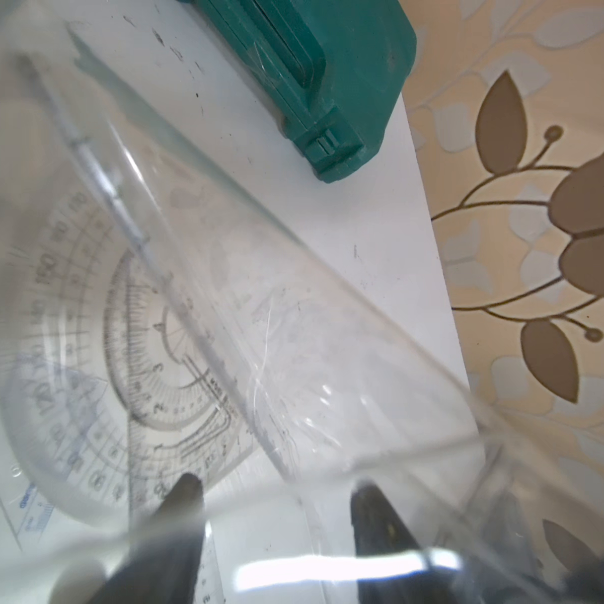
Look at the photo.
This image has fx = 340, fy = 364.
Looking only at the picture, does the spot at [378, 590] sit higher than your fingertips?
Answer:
No.
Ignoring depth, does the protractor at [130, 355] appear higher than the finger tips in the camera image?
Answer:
Yes.
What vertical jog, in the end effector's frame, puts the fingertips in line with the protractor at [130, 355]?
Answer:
You'd move 2.8 centimetres down.
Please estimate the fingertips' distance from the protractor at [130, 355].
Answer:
13.6 centimetres from the fingertips.
